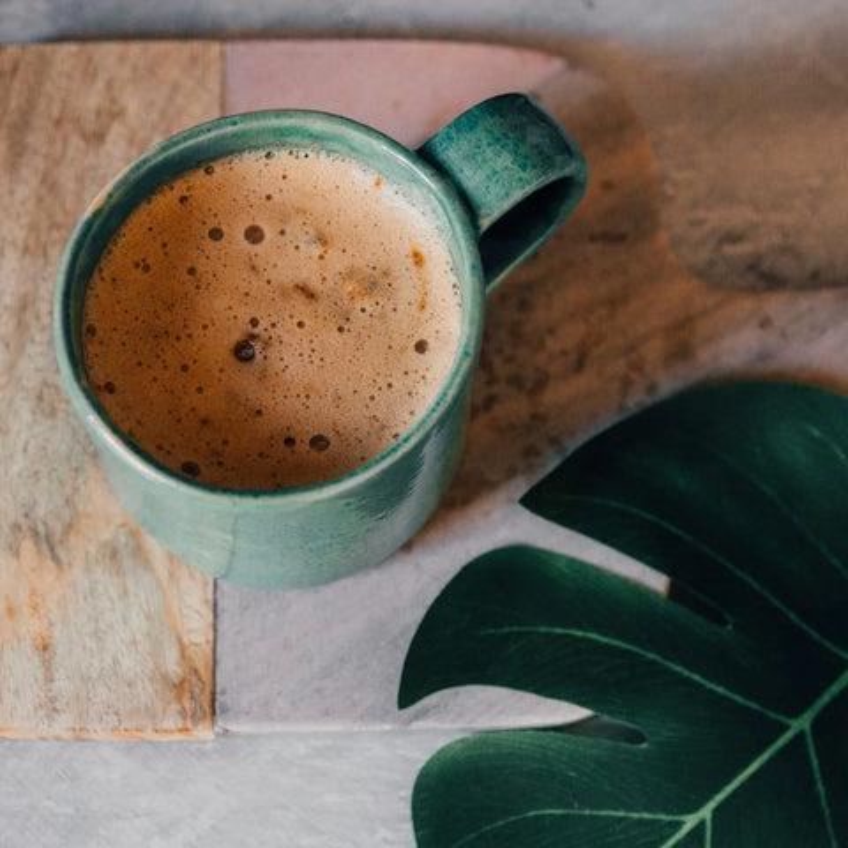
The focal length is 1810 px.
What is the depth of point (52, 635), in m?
0.399
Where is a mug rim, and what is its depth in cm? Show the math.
Pixel: (237, 131)
Edge pixels: (53, 347), (474, 241)
Apparent span = sqrt((474 - 53)**2 + (347 - 241)**2) = 434 px
Actual span ~ 8.3 cm
Distance = focal length * actual span / apparent span = 1810 * 8.3 / 434 = 34.6 cm
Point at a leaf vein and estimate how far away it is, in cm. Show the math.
Pixel: (643, 654)
Edge pixels: (481, 629), (788, 721)
Apparent span = sqrt((788 - 481)**2 + (721 - 629)**2) = 320 px
Actual span ~ 7.2 cm
Distance = focal length * actual span / apparent span = 1810 * 7.2 / 320 = 40.7 cm
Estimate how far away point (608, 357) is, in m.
0.421
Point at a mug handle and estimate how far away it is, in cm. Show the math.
Pixel: (509, 177)
Edge pixels: (493, 98), (525, 258)
Apparent span = sqrt((525 - 493)**2 + (258 - 98)**2) = 163 px
Actual span ~ 3.2 cm
Distance = focal length * actual span / apparent span = 1810 * 3.2 / 163 = 35.5 cm
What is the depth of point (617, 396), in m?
0.419
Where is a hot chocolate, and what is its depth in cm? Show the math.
Pixel: (271, 318)
Edge pixels: (87, 368), (454, 272)
Apparent span = sqrt((454 - 87)**2 + (368 - 272)**2) = 379 px
Actual span ~ 7.8 cm
Distance = focal length * actual span / apparent span = 1810 * 7.8 / 379 = 37.3 cm
